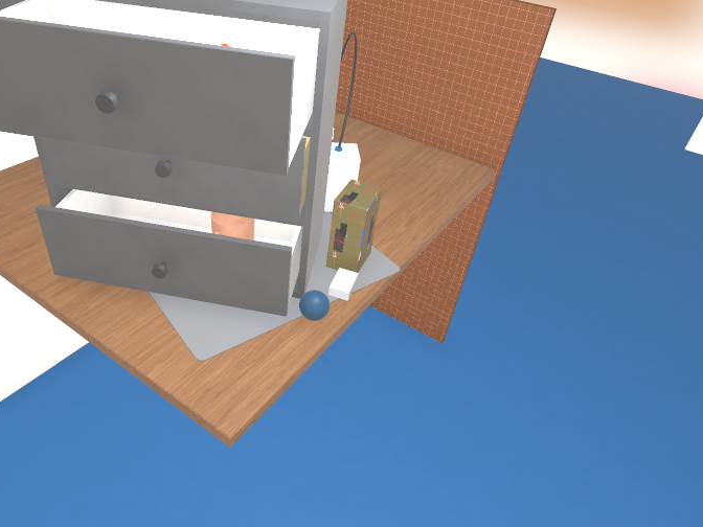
1. Can you tell how far the box at <353, 226> is from the camera? Tell me briefly.
About 1047 mm.
2. Estimate the camera's range to the ball at <314, 305>. Tell me briefly.
Roughly 966 mm.
3. From this vantage point, how far off is the block at <343, 283>? Tell me briefly.
The block at <343, 283> sits about 1058 mm away.
